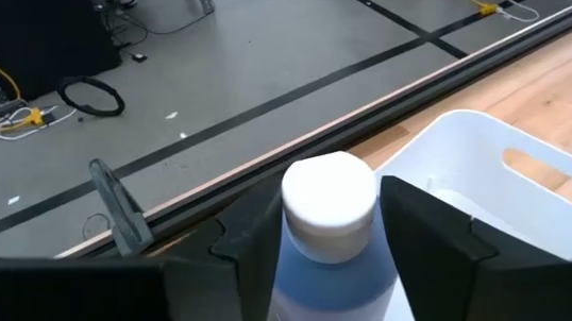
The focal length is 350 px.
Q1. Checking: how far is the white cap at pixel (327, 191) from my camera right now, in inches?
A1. 3.6 inches from the camera.

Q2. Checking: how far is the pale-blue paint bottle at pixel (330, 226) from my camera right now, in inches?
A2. 3.3 inches from the camera.

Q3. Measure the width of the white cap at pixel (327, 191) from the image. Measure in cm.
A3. It's about 2.4 centimeters across.

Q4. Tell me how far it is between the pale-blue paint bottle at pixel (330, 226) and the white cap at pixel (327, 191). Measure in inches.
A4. That's roughly 0.4 inches.

